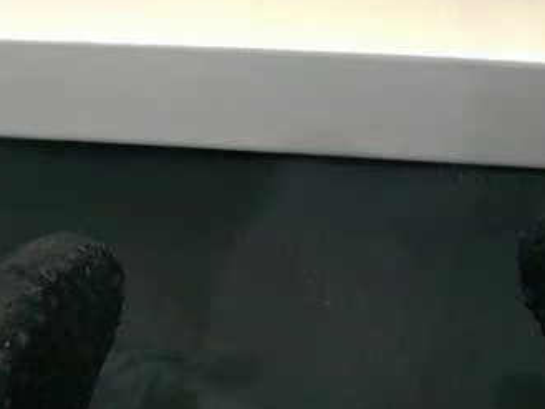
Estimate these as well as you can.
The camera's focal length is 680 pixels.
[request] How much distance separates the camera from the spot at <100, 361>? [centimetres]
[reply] The depth is 9.5 cm.
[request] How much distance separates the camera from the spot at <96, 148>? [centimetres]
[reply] The depth is 17.8 cm.
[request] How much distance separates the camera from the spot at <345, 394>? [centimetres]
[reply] The depth is 12.5 cm.
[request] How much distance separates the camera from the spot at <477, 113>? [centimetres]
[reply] The depth is 15.3 cm.
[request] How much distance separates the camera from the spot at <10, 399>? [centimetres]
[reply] The depth is 6.5 cm.
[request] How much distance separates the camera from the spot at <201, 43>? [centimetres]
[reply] The depth is 15.3 cm.
